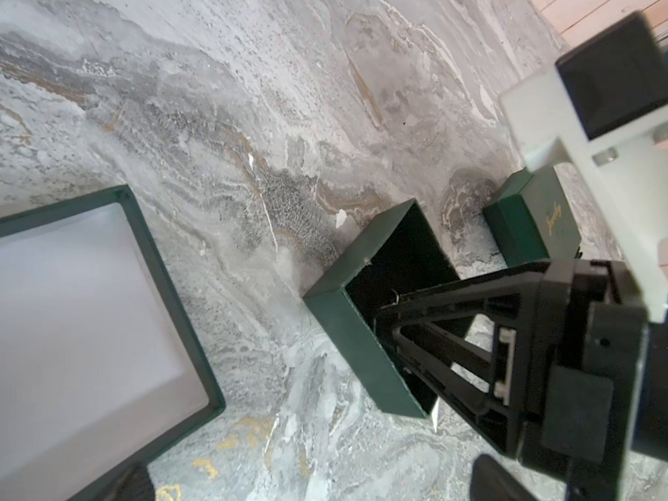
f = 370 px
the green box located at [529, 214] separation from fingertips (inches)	10.8
